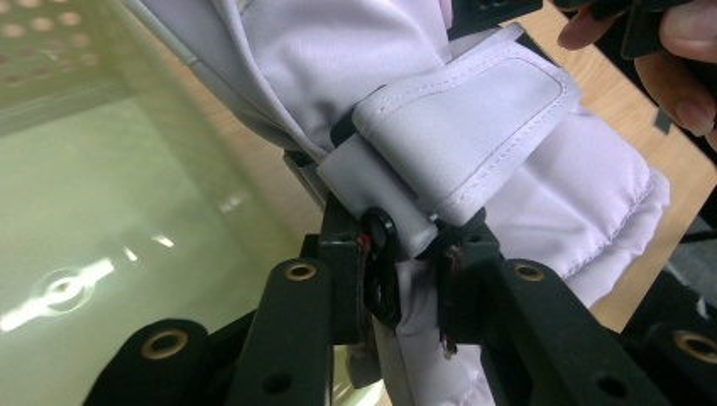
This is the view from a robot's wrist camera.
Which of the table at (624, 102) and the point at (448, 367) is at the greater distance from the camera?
the table at (624, 102)
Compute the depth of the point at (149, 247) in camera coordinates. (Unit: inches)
~9.2 inches
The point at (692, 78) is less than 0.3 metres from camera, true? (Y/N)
Y
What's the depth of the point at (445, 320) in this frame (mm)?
~80 millimetres
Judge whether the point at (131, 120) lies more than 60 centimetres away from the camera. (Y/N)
N
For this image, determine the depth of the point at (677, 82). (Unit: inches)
~5.2 inches
